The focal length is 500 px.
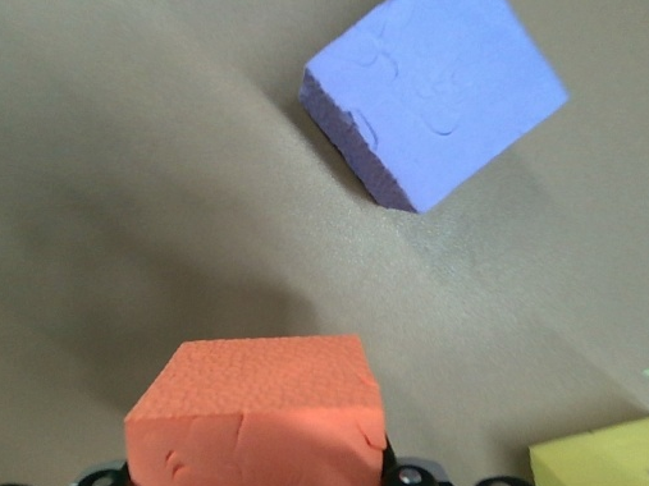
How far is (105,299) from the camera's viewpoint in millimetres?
202

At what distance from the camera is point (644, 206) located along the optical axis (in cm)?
21.9

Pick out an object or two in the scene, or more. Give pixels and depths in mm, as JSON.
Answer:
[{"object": "orange cube", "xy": [255, 432], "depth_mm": 107}, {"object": "purple cube", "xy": [433, 73], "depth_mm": 150}]

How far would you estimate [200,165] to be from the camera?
0.20 meters

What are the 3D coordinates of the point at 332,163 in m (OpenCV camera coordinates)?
(0.003, -0.033, 0.206)

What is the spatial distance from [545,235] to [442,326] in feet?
0.19

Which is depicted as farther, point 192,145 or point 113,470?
point 192,145

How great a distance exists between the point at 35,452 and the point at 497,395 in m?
0.20

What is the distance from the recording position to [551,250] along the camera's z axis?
0.22 metres

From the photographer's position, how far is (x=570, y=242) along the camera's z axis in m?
0.22

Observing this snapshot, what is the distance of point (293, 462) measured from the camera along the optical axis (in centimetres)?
10.8

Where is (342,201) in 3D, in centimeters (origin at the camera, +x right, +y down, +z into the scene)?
(0.7, -1.7, 20.7)

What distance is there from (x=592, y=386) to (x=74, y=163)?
0.24 metres

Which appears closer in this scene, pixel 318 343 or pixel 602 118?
pixel 318 343

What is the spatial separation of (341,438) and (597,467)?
15.2 cm

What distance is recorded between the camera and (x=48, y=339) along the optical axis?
0.20 metres

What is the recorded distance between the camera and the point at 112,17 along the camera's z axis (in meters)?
0.19

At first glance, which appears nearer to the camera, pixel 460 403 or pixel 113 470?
pixel 113 470
